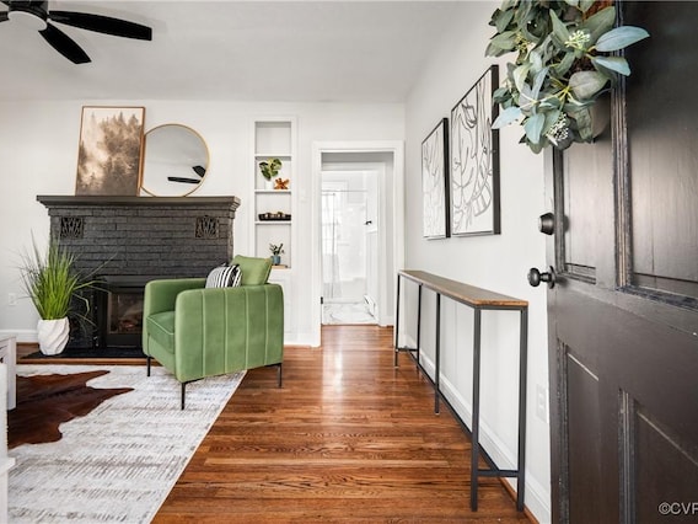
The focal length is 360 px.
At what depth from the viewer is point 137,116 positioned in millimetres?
3713

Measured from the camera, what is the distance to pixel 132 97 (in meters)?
3.65

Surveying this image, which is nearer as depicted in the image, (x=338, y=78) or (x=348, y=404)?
(x=348, y=404)

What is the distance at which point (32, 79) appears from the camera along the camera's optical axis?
328cm

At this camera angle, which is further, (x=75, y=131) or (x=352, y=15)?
(x=75, y=131)

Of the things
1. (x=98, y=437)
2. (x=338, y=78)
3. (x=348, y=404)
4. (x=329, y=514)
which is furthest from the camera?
(x=338, y=78)

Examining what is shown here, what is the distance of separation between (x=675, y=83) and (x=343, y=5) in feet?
7.38

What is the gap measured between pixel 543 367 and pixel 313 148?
3098 mm

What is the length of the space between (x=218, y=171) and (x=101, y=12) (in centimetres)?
161

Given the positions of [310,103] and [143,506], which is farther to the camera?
[310,103]

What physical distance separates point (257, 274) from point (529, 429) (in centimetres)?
192

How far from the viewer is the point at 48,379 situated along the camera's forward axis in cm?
270

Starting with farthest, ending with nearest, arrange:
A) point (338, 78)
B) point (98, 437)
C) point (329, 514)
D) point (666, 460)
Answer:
point (338, 78), point (98, 437), point (329, 514), point (666, 460)

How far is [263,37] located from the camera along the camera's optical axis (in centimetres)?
260

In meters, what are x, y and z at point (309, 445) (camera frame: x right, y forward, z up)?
(-0.20, 1.83, -0.93)

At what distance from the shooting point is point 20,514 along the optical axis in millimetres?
1331

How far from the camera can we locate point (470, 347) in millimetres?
2006

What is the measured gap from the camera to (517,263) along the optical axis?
1.49 metres

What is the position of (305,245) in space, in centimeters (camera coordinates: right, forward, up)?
(-46, 379, 17)

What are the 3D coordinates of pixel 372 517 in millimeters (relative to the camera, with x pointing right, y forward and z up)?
(88, 1350, -950)

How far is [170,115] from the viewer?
12.3 ft

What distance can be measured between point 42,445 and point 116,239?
7.51ft

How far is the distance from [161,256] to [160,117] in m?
1.46
